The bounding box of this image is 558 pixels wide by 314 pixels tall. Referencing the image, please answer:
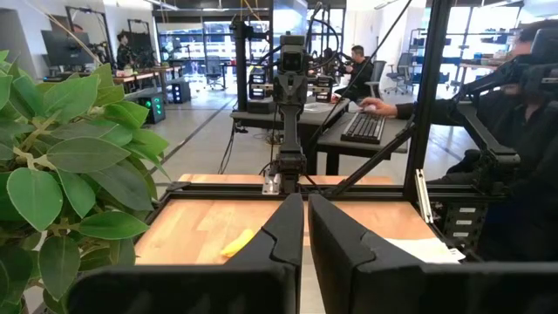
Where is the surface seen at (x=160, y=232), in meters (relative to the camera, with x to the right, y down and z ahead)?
(-0.293, 0.178, 0.684)

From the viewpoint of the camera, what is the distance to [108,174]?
0.158 metres

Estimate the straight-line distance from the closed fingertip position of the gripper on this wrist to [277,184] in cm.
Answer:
74.7

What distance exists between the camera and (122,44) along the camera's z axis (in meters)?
4.111

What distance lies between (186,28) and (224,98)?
4.472 ft

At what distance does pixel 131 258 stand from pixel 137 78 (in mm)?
4327

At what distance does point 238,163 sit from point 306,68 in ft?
7.968

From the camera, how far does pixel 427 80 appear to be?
0.675m

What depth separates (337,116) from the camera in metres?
1.381

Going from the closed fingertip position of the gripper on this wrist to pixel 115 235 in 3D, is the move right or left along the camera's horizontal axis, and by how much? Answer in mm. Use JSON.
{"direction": "left", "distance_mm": 102}

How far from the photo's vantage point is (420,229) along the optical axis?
684mm

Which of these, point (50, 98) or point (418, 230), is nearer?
point (50, 98)

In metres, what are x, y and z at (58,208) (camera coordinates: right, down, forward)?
(-0.099, 0.022, 0.124)

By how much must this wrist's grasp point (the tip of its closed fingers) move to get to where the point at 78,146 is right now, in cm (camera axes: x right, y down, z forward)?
(-11.2, -2.6, 3.0)

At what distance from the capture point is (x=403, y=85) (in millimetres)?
4999

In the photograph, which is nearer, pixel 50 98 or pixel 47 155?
pixel 47 155

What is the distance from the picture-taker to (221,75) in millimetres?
5206

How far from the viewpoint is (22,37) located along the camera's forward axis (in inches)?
153.92

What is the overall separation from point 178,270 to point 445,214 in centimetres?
93.0

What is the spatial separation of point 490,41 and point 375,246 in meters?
5.739

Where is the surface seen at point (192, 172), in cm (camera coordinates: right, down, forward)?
(-87.2, 12.7, 276.1)

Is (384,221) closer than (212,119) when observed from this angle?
Yes

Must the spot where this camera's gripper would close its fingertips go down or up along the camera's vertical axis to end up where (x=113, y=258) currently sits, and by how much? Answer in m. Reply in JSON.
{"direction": "down", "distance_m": 0.039}

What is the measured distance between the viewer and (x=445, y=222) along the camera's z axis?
2.682 ft

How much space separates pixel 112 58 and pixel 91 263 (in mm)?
4524

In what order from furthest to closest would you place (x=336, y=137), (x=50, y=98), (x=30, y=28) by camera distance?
1. (x=30, y=28)
2. (x=336, y=137)
3. (x=50, y=98)

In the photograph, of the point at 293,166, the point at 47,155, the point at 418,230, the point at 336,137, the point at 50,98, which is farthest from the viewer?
the point at 336,137
